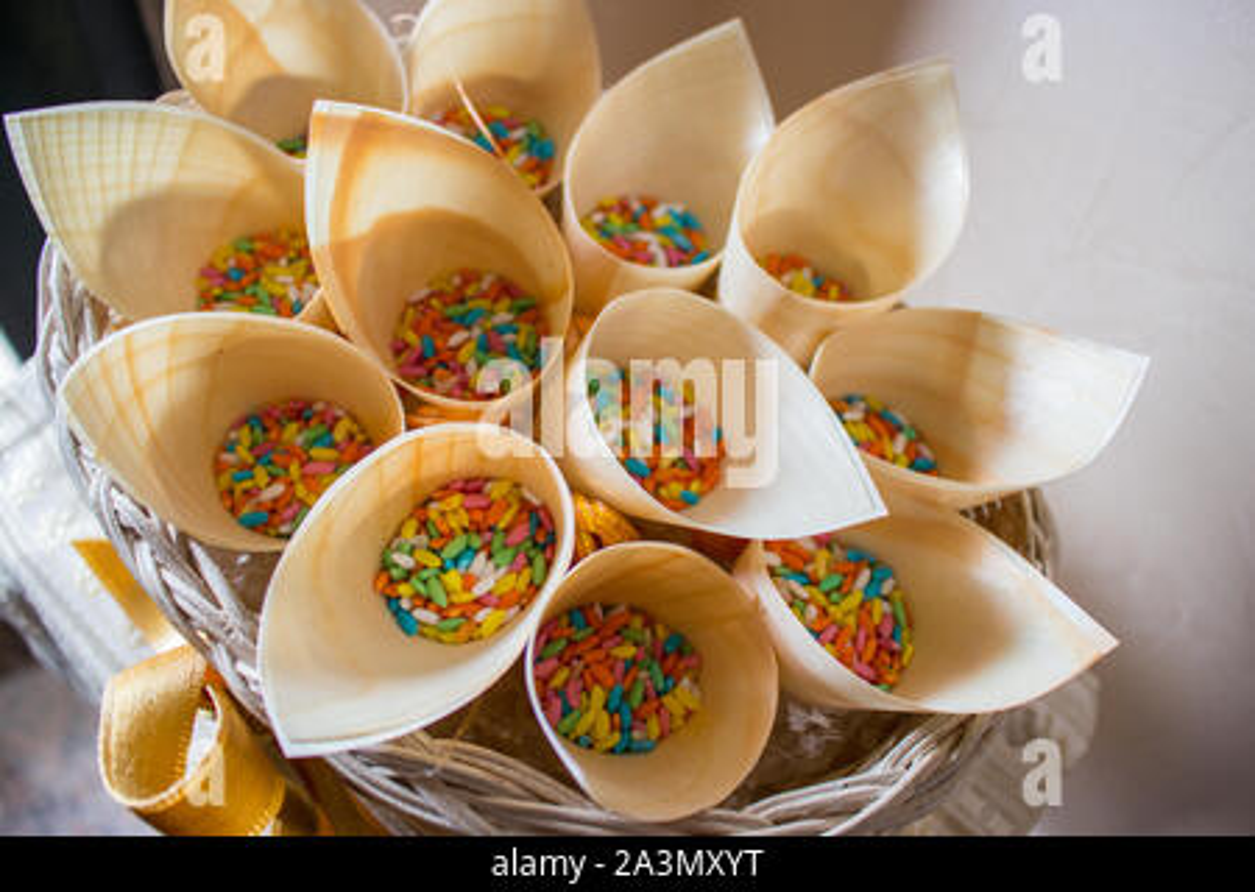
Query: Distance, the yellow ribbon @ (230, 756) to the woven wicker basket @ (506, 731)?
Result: Around 72 millimeters, point to point.
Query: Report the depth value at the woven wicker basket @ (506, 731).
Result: Somewhere near 333 millimeters.
